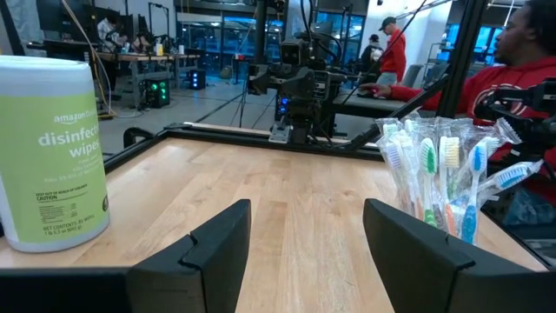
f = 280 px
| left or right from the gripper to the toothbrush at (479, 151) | Right |
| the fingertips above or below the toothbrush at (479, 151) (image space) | Below |
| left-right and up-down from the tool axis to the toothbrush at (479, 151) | Right by 18.9 cm; down by 3.3 cm |
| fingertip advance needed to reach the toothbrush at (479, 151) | 16.9 cm |
